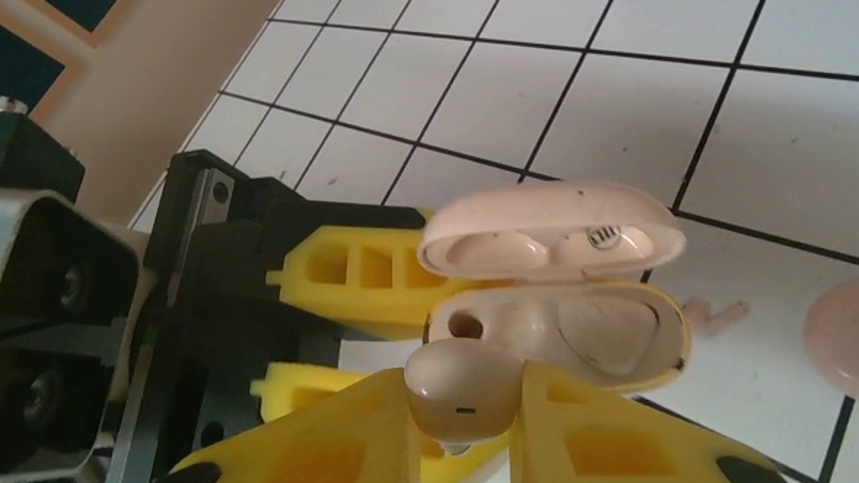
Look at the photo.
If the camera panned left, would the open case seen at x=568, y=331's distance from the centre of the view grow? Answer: yes
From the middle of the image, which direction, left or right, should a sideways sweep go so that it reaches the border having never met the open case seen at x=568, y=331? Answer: left
